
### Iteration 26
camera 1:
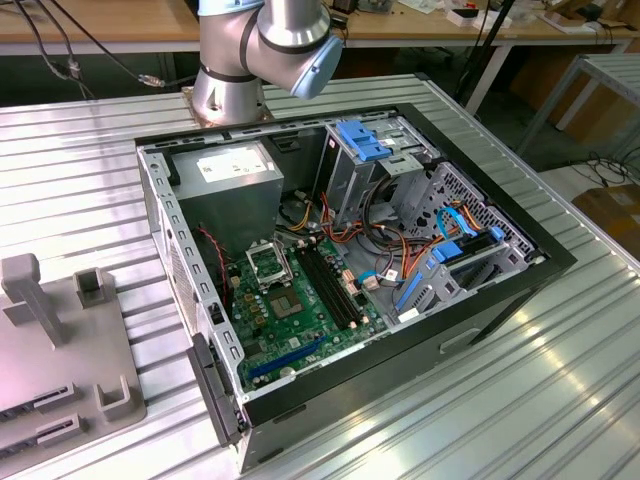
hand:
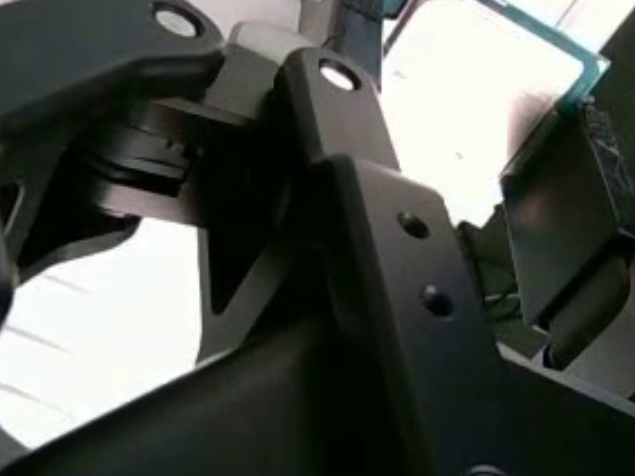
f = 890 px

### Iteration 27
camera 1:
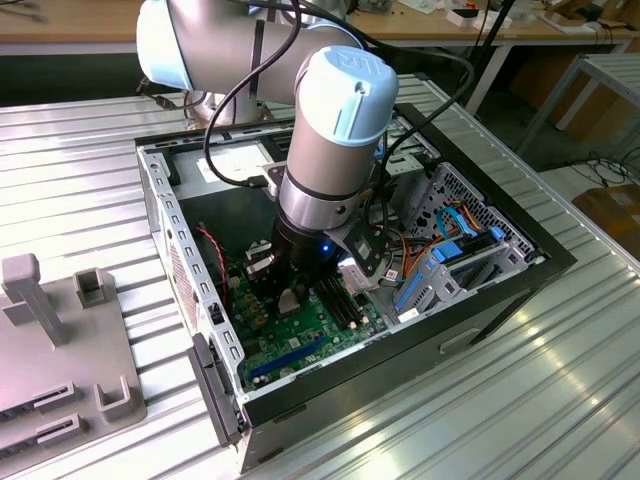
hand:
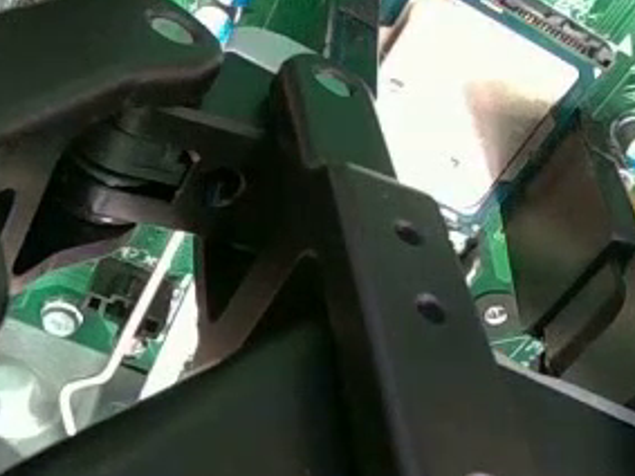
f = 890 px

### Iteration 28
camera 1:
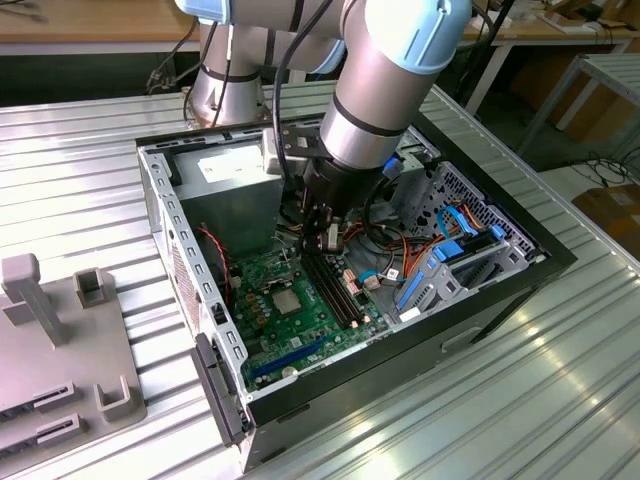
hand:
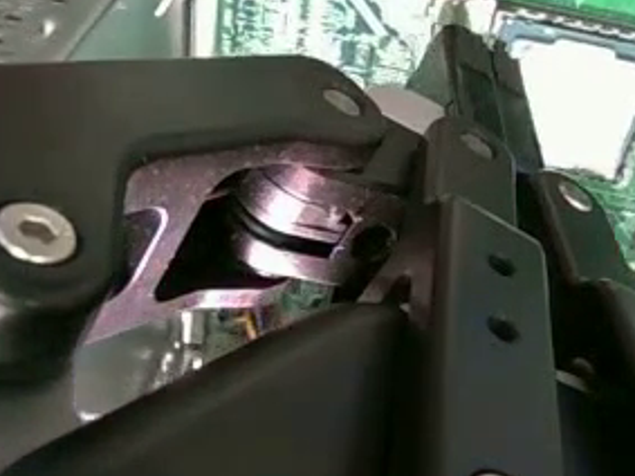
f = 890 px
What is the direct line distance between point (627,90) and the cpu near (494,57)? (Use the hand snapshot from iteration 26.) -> Around 118.9 cm, point to point.
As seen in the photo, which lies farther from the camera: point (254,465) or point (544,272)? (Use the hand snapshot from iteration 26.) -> Looks like point (544,272).
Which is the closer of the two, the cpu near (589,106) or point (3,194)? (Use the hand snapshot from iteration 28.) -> Point (3,194) is in front.
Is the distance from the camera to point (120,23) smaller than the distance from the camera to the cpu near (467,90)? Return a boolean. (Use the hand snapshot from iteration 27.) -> True
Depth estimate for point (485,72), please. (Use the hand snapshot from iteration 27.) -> Around 14.7 cm.
